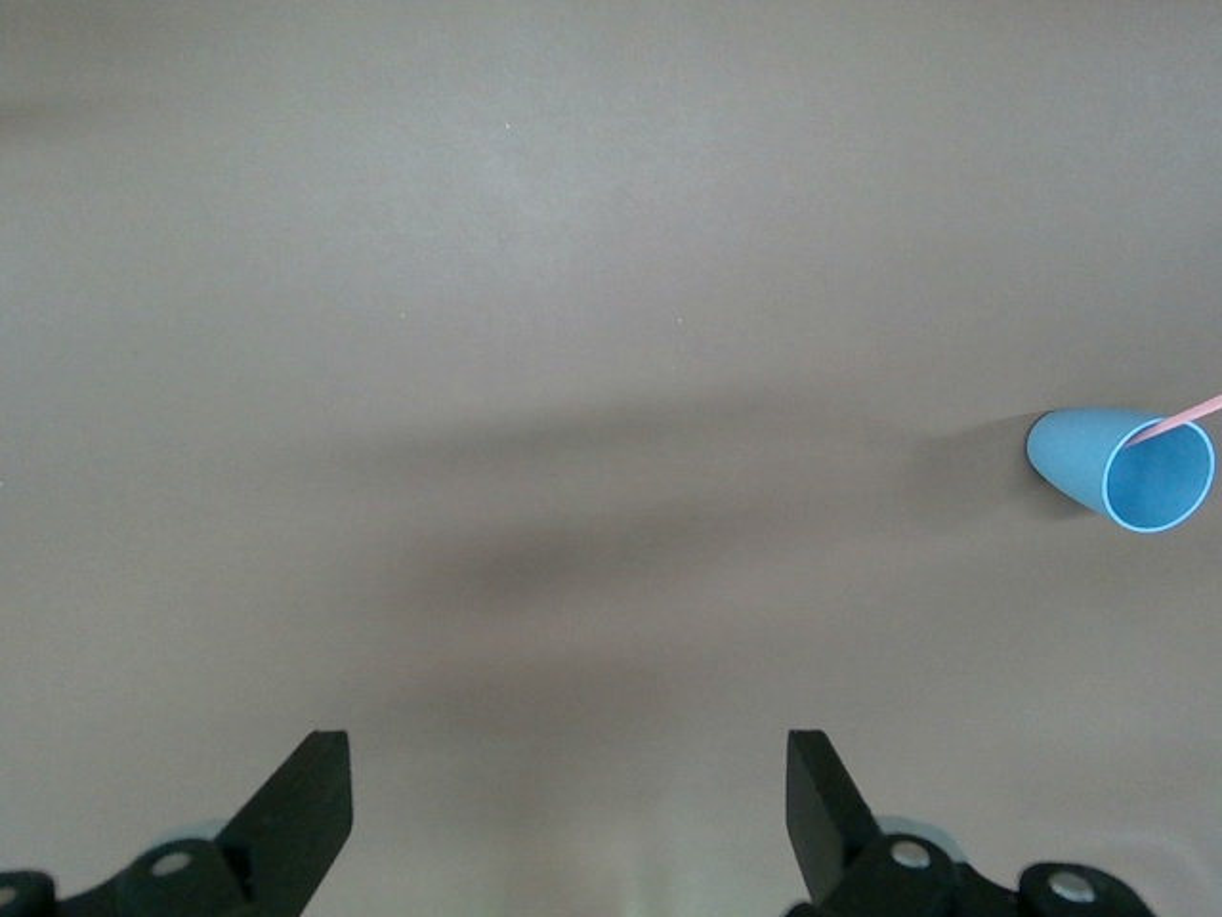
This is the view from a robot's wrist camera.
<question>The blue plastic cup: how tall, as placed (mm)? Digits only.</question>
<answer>95</answer>
